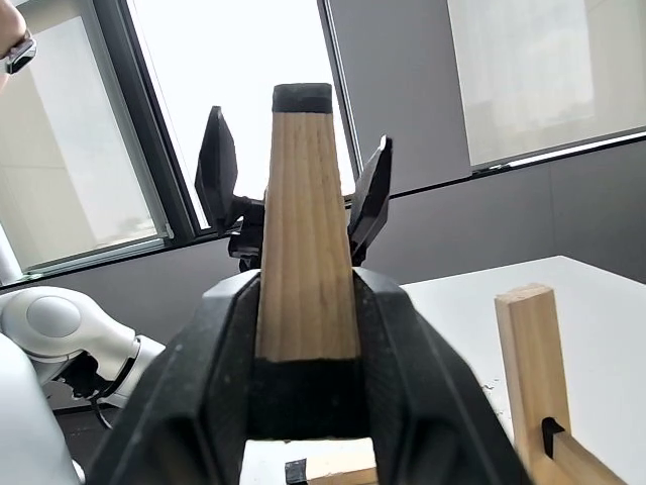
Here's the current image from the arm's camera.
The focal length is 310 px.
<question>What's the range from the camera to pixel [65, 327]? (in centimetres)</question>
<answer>30.9 cm</answer>
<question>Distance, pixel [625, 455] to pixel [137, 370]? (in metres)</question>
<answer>0.534 m</answer>
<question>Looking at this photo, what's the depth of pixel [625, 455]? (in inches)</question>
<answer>12.1 in</answer>
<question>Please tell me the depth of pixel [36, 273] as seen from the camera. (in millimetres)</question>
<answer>1642 mm</answer>
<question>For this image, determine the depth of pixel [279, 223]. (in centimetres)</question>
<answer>10.9 cm</answer>
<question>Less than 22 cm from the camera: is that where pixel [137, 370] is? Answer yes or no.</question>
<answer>No</answer>
